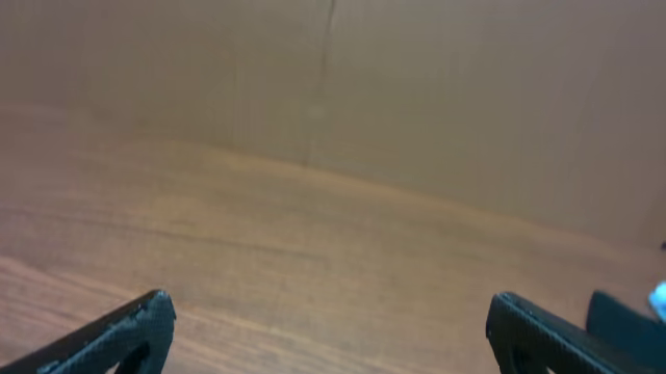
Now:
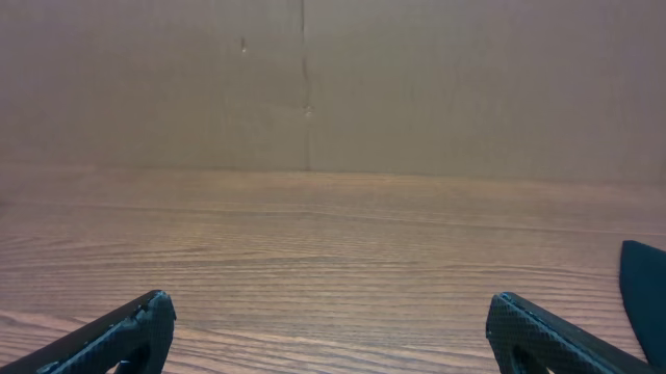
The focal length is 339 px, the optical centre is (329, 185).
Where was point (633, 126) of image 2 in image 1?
[621, 184]
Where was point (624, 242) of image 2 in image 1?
[595, 291]
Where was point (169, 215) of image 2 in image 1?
[158, 183]
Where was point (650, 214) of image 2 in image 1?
[622, 271]
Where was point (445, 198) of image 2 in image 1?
[435, 219]
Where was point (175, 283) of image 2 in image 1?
[156, 252]
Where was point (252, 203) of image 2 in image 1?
[245, 186]
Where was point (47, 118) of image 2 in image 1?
[47, 59]
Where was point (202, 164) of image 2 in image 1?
[200, 138]
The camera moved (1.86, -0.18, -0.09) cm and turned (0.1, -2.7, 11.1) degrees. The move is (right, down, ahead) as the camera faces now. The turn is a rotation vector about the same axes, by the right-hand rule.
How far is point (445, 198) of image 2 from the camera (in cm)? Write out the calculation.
Same point in image 1: (435, 219)
Lens distortion: small
Corrected for the turn = (435, 219) rotated by (-0.1, 2.7, -11.1) degrees = (457, 197)
Disparity in x = 457 - 445 = 12 px
Pixels from centre = 457 - 329 = 128 px
Depth = (focal length × move right - pixels from centre × move ahead) / disparity = (339 × 1.86 - 128 × (-0.09)) / 12 = (630.54 - (-11.52)) / 12 = 642.06 / 12 = 53.5 cm
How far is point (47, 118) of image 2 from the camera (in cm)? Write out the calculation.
Same point in image 1: (47, 59)
Lens distortion: small
Corrected for the turn = (47, 59) rotated by (-0.1, 2.7, -11.1) degrees = (55, 117)
Disparity in x = 55 - 47 = 8 px, too small to triangulate
Depth by eye ≈ 64.7 cm
